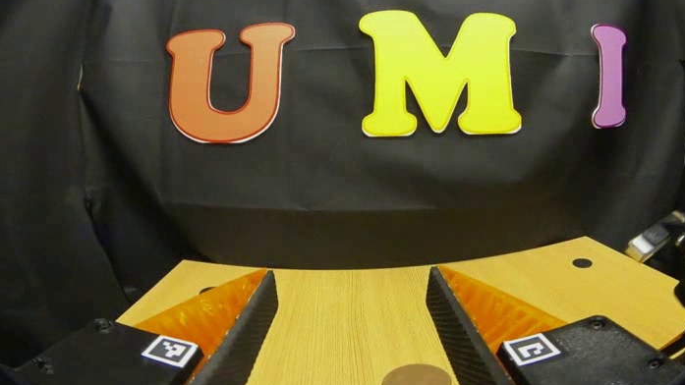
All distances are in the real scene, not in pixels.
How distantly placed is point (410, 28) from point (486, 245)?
0.561 meters

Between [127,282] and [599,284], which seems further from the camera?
[127,282]

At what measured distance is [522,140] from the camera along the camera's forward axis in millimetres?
583

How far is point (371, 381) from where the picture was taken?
0.348 meters

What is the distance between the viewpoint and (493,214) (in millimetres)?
635

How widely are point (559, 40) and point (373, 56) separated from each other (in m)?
0.449

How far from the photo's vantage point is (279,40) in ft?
1.841

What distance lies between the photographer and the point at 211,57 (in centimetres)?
56.7

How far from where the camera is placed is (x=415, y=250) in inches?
26.11

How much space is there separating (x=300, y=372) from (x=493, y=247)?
1.700 ft

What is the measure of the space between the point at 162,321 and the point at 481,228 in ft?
2.179

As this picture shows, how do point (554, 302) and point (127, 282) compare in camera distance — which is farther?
point (127, 282)

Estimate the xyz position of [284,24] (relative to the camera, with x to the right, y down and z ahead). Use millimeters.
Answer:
(-126, -389, 554)

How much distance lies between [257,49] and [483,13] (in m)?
0.496

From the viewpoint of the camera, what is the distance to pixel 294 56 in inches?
22.40

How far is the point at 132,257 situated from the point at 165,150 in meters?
0.320

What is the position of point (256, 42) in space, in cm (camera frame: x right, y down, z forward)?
(-18.5, -34.3, 56.2)

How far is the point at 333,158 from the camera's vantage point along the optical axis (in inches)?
23.82

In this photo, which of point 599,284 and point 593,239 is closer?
point 599,284

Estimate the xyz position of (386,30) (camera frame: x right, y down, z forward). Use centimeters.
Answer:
(8.6, -35.9, 53.8)

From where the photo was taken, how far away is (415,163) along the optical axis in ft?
1.953
